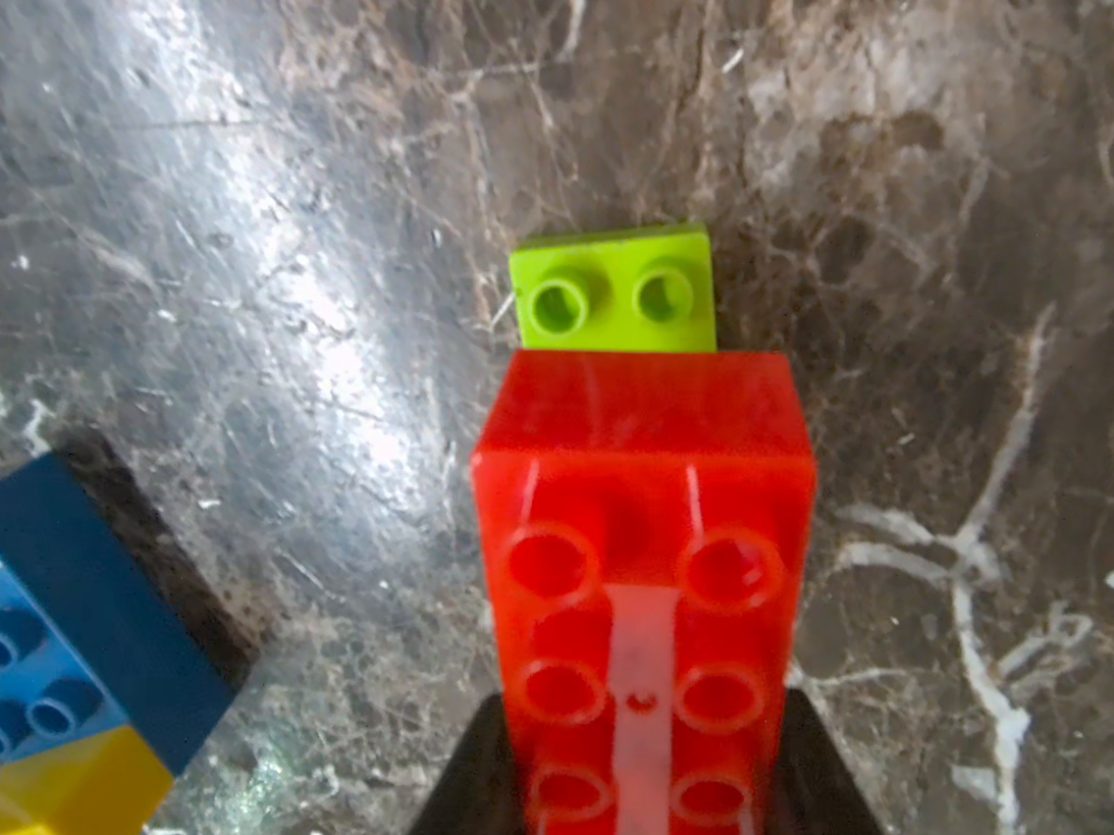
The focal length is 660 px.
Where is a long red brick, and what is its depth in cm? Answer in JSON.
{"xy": [645, 479], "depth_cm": 6.3}
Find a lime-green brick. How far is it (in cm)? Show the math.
Position in the image: (613, 289)
Edge pixels: (515, 296), (712, 288)
Size in the image = √((712 - 515)² + (296 - 288)²) = 197 px
Physical size ≈ 3.1 cm
Depth = focal length × physical size / size in the image = 660 × 3.1 / 197 = 10.4 cm
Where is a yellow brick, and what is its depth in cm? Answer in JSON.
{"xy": [32, 825], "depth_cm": 11.2}
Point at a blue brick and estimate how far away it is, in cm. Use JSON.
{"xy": [43, 623], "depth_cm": 12.1}
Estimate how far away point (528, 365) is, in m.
0.073
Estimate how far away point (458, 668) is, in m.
0.144
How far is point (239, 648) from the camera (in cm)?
14.5
